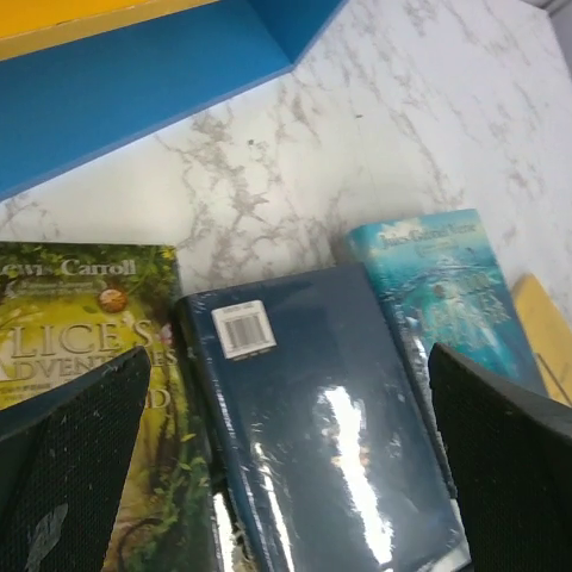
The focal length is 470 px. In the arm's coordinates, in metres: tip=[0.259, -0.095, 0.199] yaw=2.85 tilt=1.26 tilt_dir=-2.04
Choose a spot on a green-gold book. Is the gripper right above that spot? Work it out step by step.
Green-gold book: pixel (6, 321)
Going straight down, the gripper lands at: (164, 394)
Offset right in the image ≈ -0.088 m
Offset up in the image ≈ 0.036 m
Image right, in the arm's axes = (cos(yaw), sin(yaw)) = (cos(2.85), sin(2.85)) = (-0.958, 0.287)
Image up, in the arm's axes = (-sin(yaw), cos(yaw)) = (-0.287, -0.958)
Move = offset right · image right + offset up · image up = -0.088 · (-0.958, 0.287) + 0.036 · (-0.287, -0.958) = (0.074, -0.060) m
Goal = tip + move = (0.259, -0.095) + (0.074, -0.060) = (0.333, -0.155) m
Distance to move = √(0.074² + (-0.060)²) = 0.095 m
Lined up (within 0.02 m)? 0.095 ≥ 0.02, so no
